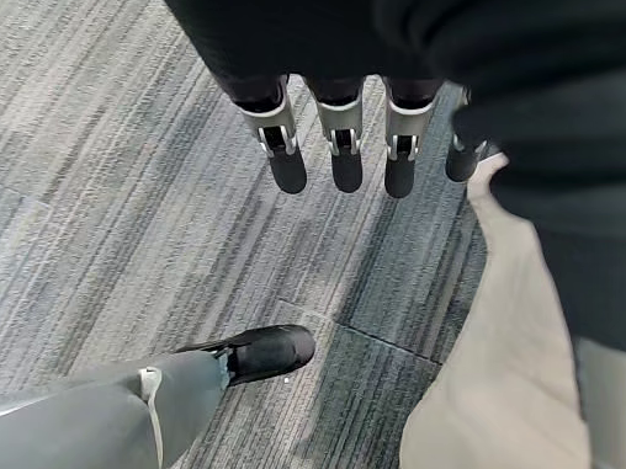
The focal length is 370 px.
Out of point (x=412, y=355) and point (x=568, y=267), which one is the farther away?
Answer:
point (x=412, y=355)
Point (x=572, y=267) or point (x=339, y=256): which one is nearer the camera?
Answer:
point (x=572, y=267)
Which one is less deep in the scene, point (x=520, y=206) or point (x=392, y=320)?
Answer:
point (x=520, y=206)
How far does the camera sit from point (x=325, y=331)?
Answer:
0.576 m
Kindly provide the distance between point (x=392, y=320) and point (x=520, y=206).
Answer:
0.544 m
